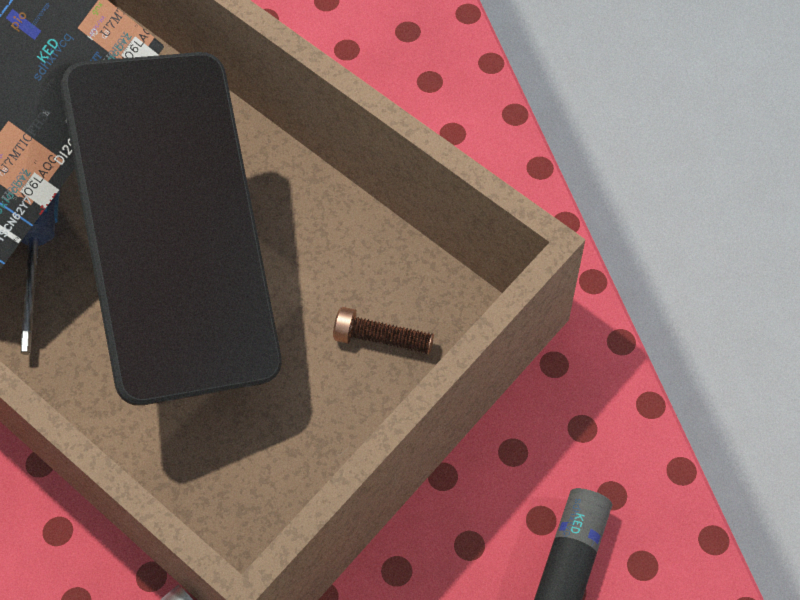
The direct distance between the bolt at [379, 332] and the spot at [488, 297] works out to 5.5 cm.
The distance between the lens and the spot at [169, 45] is 70.7 cm.
From the viewpoint of this photo, the bolt at [379, 332] is 62.3 cm away.
In this image, the depth of the phone at [170, 226] is roughly 58.3 cm.
